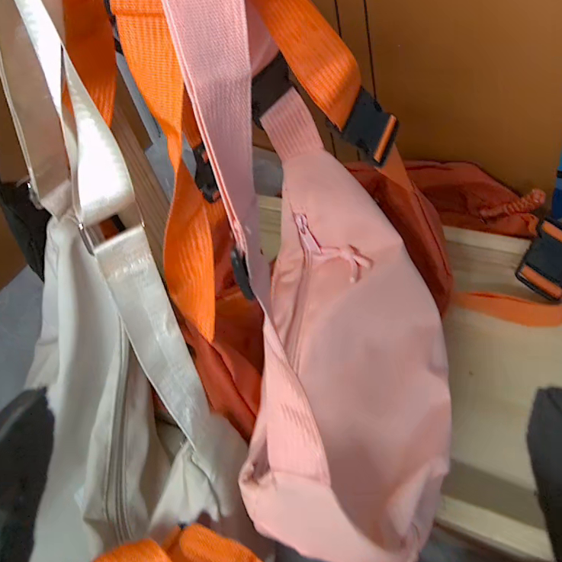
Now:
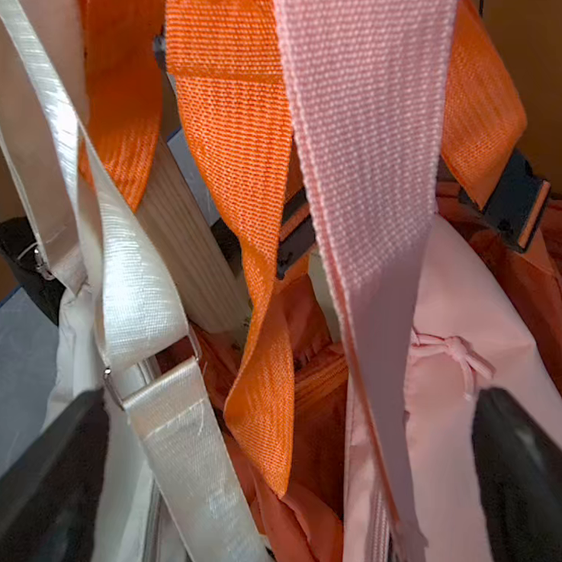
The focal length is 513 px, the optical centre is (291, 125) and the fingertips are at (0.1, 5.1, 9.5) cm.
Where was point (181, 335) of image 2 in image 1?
[130, 202]
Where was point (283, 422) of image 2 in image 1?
[207, 281]
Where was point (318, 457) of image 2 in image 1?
[247, 340]
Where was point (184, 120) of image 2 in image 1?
[123, 46]
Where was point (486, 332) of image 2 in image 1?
[368, 238]
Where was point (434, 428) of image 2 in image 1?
[327, 309]
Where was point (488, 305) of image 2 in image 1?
[367, 217]
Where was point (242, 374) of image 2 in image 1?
[173, 238]
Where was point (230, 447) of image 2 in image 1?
[171, 303]
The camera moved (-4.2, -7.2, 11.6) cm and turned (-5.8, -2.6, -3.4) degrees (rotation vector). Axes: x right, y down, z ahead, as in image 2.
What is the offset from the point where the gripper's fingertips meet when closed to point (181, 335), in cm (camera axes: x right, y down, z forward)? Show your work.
In image 1: (130, 202)
Lens distortion: small
With the camera's turn undone = (130, 202) rotated by (5.8, 2.6, 3.4) degrees = (154, 140)
Parallax in y = 140 - 335 = -195 px
Pixels from centre = 140 - 125 = 15 px
Depth = (focal length × move down - pixels from centre × move ahead) / parallax = (513 × (-7.2) - 15 × 11.6) / (-195) = (-3693.6 - 174) / (-195) = -3867.6 / (-195) = 19.8 cm
Right of the camera ≈ -4.2 cm
Down from the camera ≈ 7.6 cm
From the fingertips = (right, down, depth) - fingertips = (-4.2, 7.6, 19.8) - (0.1, 5.1, 9.5) = (-4.3, 2.5, 10.3) cm
Between the fingers? no
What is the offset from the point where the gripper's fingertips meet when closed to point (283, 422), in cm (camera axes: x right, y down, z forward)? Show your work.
In image 1: (207, 281)
Lens distortion: small
With the camera's turn undone = (207, 281) rotated by (5.8, 2.6, 3.4) degrees = (225, 221)
Parallax in y = 221 - 422 = -201 px
Pixels from centre = 221 - 125 = 96 px
Depth = (focal length × move down - pixels from centre × move ahead) / parallax = (513 × (-7.2) - 96 × 11.6) / (-201) = (-3693.6 - 1113.6) / (-201) = -4807.2 / (-201) = 23.9 cm
Right of the camera ≈ -0.4 cm
Down from the camera ≈ 12.9 cm
From the fingertips = (right, down, depth) - fingertips = (-0.4, 12.9, 23.9) - (0.1, 5.1, 9.5) = (-0.5, 7.8, 14.4) cm
Between the fingers? no
